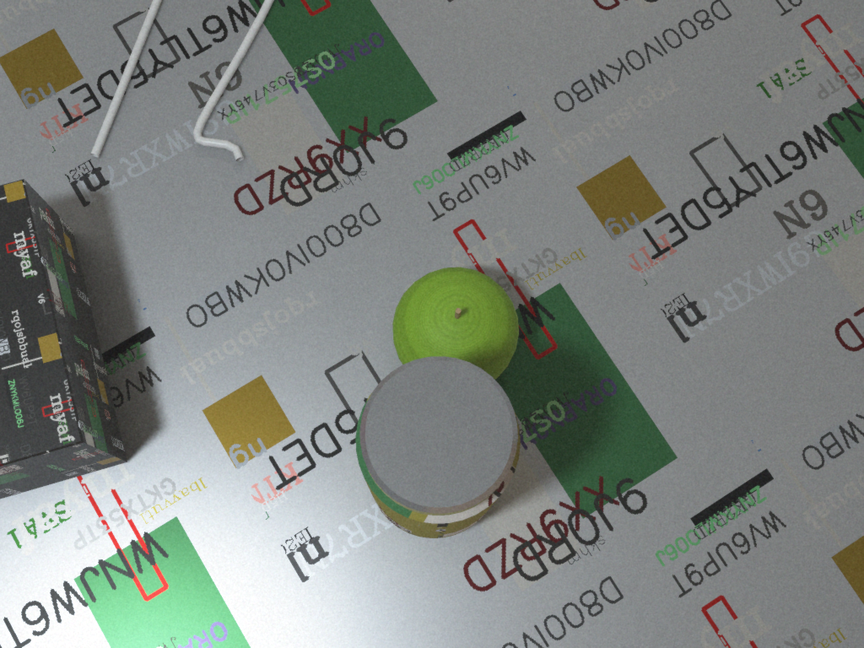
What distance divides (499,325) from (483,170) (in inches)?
4.19

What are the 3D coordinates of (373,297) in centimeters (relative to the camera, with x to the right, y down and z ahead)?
(-2.9, -1.3, 56.5)

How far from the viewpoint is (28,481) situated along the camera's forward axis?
51.7 cm

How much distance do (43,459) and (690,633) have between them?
304 millimetres

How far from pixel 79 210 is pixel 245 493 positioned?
169 millimetres

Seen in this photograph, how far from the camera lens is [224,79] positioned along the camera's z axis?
58.7cm

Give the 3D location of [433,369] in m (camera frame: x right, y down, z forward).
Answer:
(0.000, 0.017, 0.413)

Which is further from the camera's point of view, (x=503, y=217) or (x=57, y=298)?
(x=503, y=217)

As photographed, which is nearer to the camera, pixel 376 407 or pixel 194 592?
pixel 376 407

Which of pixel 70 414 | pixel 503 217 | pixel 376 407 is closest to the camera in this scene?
pixel 376 407

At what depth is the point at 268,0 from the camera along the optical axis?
59.8 centimetres

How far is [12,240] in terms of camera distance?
0.49 metres

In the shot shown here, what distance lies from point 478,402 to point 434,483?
0.03m

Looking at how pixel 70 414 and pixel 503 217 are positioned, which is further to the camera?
pixel 503 217

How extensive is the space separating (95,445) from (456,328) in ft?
0.55

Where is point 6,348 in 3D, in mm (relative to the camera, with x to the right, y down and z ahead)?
(-182, 11, 481)

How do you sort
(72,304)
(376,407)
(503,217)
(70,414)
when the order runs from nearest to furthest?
(376,407), (70,414), (72,304), (503,217)

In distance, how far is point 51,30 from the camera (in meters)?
0.60

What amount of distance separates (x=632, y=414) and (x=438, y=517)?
167 millimetres

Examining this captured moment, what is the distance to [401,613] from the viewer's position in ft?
1.74

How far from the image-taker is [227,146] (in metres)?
0.58

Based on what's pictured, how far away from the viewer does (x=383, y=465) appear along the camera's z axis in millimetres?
405

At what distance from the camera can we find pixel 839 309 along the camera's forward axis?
0.57 metres
